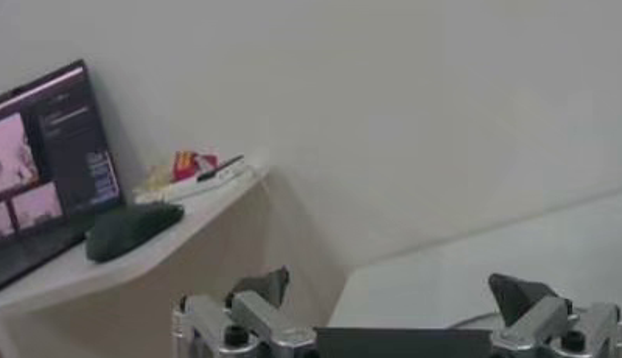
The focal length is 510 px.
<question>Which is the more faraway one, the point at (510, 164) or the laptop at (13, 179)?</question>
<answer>The laptop at (13, 179).</answer>
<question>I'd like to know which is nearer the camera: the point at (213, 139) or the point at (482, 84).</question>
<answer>The point at (482, 84).</answer>
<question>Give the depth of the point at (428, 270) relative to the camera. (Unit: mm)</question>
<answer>703 millimetres.</answer>
